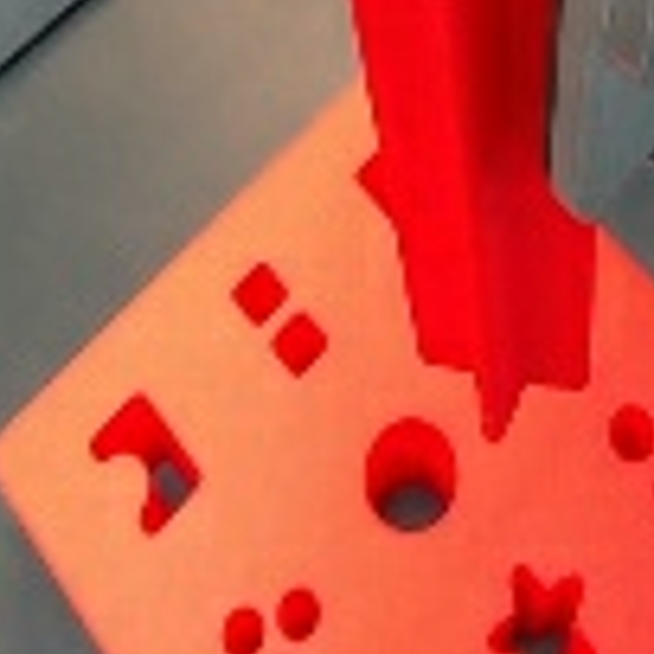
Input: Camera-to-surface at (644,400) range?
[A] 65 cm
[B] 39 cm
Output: [B] 39 cm
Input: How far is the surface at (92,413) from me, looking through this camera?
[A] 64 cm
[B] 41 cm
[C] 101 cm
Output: [B] 41 cm
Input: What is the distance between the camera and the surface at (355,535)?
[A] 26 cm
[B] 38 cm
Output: [B] 38 cm
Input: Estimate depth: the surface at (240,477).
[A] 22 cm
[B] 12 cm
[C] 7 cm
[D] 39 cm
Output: [D] 39 cm
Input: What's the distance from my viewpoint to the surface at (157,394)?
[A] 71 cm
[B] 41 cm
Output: [B] 41 cm
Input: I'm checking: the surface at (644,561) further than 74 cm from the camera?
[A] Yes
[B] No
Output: [B] No
